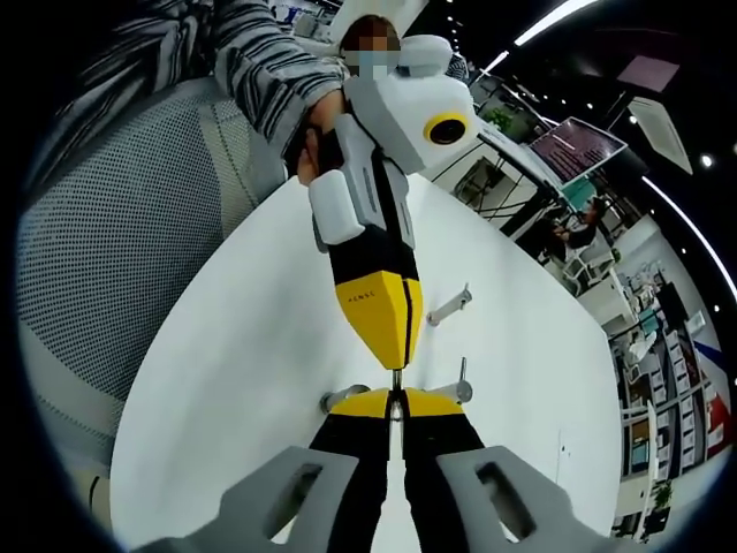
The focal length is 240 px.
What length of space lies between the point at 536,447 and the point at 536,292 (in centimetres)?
33.8

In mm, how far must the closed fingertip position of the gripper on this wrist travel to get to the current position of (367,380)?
93

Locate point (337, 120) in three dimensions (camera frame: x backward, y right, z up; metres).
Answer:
(-0.103, -0.023, 0.082)

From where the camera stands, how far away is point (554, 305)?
1.626ft

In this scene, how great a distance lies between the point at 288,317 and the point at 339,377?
71 mm

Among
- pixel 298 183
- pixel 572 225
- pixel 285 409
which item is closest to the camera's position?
pixel 285 409

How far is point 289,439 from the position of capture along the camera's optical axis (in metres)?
0.152

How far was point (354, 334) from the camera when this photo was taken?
0.231 meters

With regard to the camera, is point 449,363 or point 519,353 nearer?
point 449,363

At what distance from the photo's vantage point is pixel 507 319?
1.188 feet

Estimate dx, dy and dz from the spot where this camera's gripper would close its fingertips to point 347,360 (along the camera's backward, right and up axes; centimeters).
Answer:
(-8.8, -3.7, -0.9)

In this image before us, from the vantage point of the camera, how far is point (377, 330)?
106mm

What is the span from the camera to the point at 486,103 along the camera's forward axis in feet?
9.851

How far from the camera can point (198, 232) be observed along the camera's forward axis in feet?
0.691

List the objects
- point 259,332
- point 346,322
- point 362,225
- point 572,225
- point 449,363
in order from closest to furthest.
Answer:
point 362,225 < point 259,332 < point 346,322 < point 449,363 < point 572,225

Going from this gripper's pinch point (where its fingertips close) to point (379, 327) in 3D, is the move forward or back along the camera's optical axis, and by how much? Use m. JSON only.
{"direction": "back", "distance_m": 0.020}

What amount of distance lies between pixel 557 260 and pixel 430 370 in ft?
7.508

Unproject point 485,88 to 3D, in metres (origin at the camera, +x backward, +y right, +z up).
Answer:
(-2.840, 1.692, 3.232)

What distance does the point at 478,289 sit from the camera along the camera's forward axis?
1.198 feet

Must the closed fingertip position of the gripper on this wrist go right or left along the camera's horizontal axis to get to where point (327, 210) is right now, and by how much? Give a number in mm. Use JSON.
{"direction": "left", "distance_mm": 28}

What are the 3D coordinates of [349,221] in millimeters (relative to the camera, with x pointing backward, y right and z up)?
(-99, -14, 25)

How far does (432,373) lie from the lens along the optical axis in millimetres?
246

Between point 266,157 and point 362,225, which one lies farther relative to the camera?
point 266,157

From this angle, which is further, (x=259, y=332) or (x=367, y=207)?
(x=259, y=332)

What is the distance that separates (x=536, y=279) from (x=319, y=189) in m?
0.572

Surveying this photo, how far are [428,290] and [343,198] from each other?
0.756 ft

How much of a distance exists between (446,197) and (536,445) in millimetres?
497
